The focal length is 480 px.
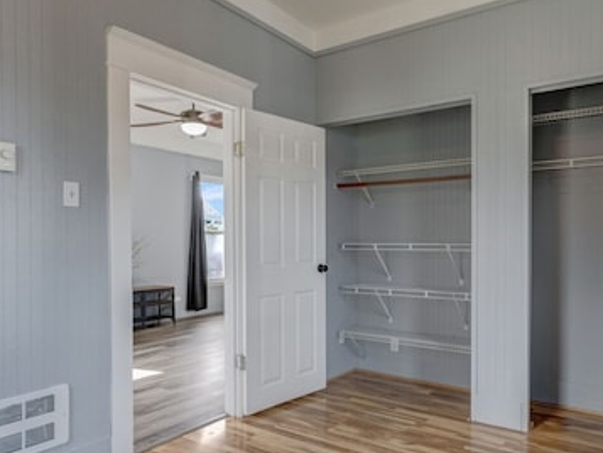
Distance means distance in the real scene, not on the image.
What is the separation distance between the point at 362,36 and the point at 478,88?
997mm

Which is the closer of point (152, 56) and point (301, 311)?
point (152, 56)

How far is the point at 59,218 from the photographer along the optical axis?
2.30 meters

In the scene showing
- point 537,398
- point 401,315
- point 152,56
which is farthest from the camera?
point 401,315

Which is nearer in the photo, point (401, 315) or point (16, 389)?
point (16, 389)

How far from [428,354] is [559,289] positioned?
114 centimetres

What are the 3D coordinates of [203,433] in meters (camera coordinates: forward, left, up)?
(2.92, 0.58, -1.25)

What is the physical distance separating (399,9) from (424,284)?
206 cm

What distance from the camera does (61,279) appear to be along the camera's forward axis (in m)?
2.30

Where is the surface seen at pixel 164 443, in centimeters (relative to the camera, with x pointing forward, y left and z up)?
(278, 77, -125)

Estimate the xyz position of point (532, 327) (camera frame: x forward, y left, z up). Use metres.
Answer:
(3.29, -1.64, -0.71)

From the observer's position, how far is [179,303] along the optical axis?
7.41 metres

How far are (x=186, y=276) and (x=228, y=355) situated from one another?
462cm

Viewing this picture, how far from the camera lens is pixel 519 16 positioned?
2.92 meters

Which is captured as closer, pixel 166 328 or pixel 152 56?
pixel 152 56

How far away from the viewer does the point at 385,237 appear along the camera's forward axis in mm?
4070

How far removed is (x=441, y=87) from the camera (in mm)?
3215

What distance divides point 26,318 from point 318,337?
6.66ft

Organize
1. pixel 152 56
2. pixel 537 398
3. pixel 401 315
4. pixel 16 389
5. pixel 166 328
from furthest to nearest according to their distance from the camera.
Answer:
1. pixel 166 328
2. pixel 401 315
3. pixel 537 398
4. pixel 152 56
5. pixel 16 389

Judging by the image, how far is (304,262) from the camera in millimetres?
3573

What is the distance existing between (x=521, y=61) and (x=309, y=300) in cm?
212

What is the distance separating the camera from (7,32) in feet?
7.06

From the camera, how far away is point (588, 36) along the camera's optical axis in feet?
8.81
